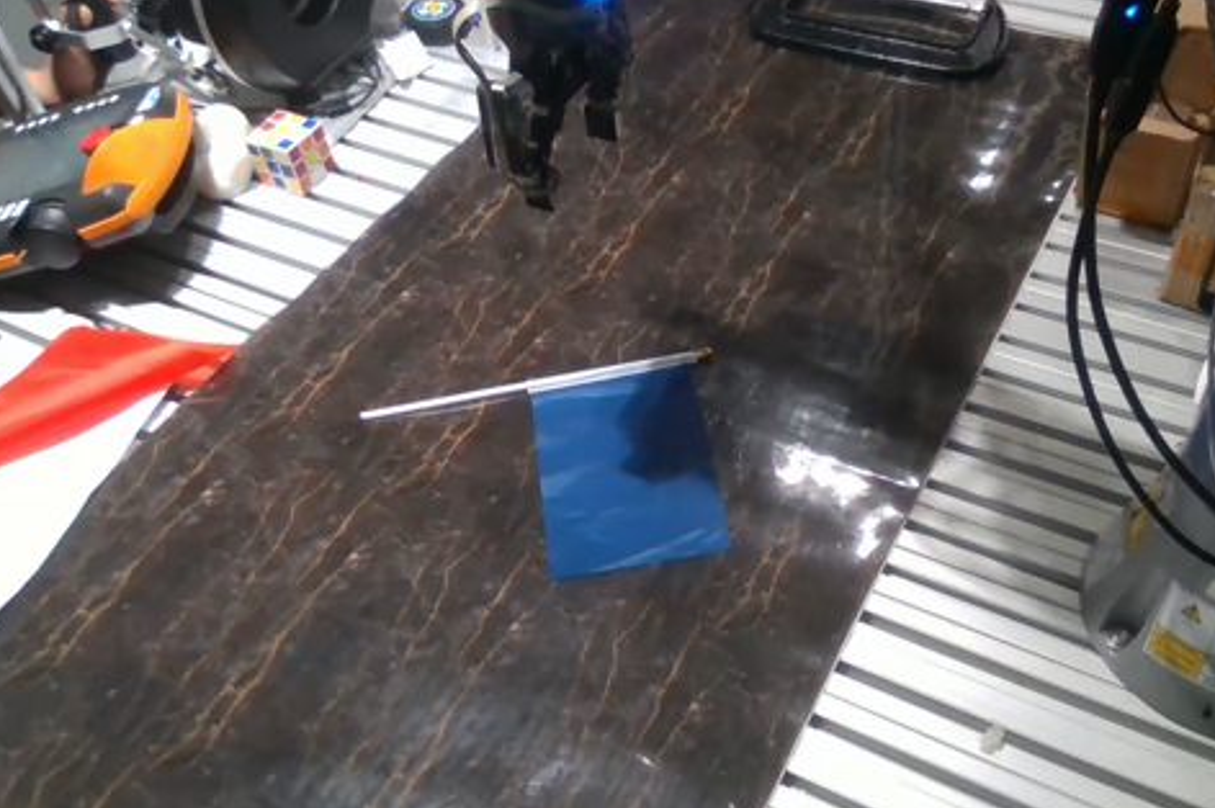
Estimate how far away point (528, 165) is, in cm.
75.9
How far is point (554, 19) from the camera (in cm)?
70.1
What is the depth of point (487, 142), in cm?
73.7
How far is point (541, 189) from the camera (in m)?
0.780
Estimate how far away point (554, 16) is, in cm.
69.9
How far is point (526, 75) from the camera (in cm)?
72.5
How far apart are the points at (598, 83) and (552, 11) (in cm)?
12.3
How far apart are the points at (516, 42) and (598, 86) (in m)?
0.112
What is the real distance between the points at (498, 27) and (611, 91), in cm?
12.2
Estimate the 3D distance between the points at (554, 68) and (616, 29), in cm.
7.7
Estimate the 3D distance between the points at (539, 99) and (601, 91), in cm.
8.6
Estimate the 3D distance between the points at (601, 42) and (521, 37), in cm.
11.8
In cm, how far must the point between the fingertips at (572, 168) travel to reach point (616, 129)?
4.5
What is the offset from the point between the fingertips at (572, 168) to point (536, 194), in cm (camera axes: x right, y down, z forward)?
-1.8, 2.6, -4.4
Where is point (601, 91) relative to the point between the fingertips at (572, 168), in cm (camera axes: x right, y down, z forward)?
2.0, -5.3, -0.3
